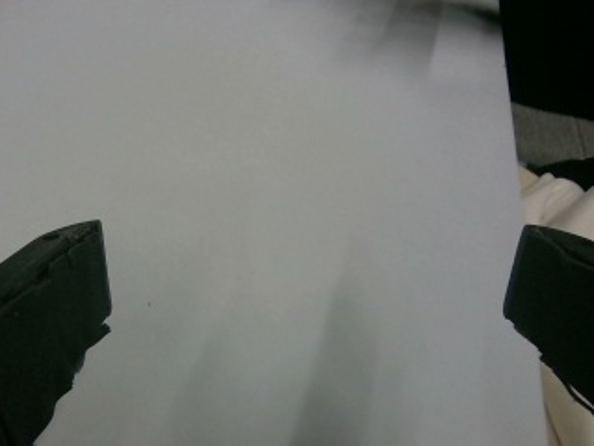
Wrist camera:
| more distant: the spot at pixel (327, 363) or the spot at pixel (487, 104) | spot at pixel (487, 104) |
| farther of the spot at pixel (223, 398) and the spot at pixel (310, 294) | spot at pixel (310, 294) |
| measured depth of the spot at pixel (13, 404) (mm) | 57 |
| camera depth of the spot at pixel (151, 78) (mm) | 220 |
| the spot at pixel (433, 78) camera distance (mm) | 291 |
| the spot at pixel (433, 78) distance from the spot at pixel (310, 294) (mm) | 206 |
